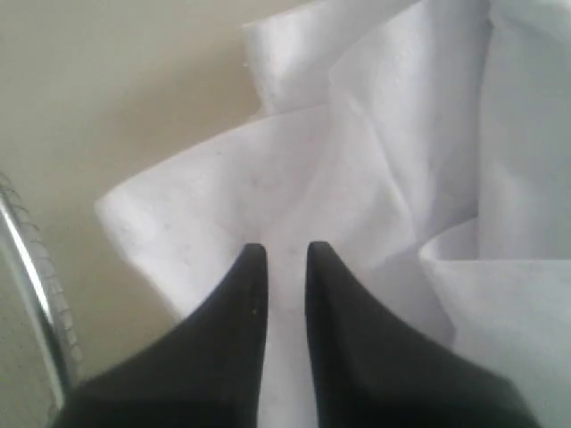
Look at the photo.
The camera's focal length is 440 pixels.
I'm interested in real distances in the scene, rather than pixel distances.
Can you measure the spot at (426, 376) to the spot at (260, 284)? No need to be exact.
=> About 2 in.
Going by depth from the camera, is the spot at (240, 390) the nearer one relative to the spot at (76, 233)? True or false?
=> True
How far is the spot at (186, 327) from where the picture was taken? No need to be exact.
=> Close to 3 in.
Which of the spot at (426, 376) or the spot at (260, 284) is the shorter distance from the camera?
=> The spot at (426, 376) is in front.
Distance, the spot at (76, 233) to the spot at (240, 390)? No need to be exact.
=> That's roughly 5 in.
